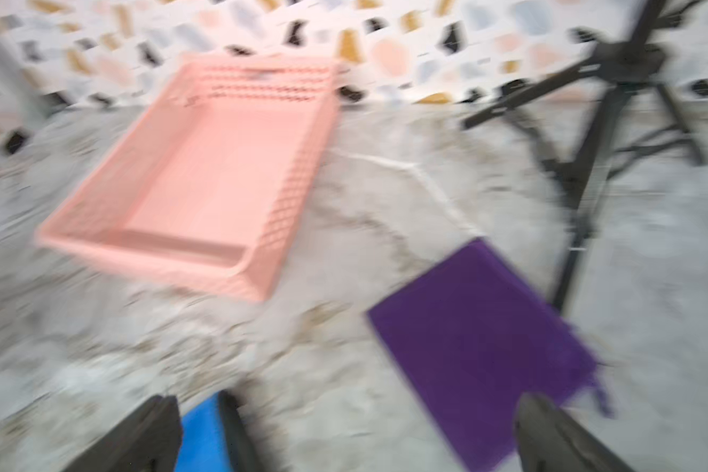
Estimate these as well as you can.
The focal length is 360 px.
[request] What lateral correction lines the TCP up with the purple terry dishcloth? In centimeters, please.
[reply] Best guess: 11.8 cm right.
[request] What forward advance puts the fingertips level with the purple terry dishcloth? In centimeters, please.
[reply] 18.2 cm along the approach axis.
